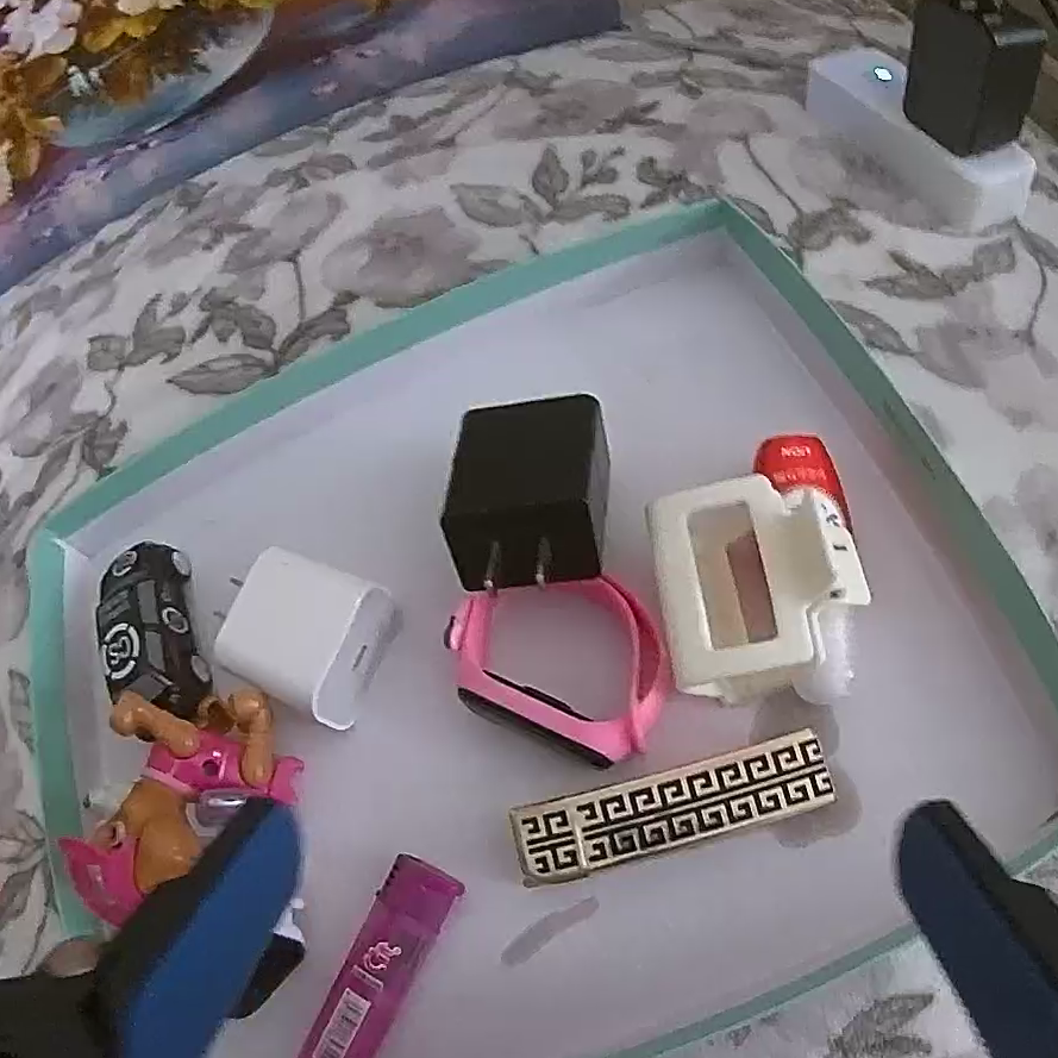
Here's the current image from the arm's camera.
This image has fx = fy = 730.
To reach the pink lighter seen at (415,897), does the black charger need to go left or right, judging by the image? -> Left.
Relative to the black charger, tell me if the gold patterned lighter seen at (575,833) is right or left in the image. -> Left.
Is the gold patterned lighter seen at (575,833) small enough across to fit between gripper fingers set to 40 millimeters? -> Yep.
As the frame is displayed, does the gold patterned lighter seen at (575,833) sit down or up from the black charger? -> Down.
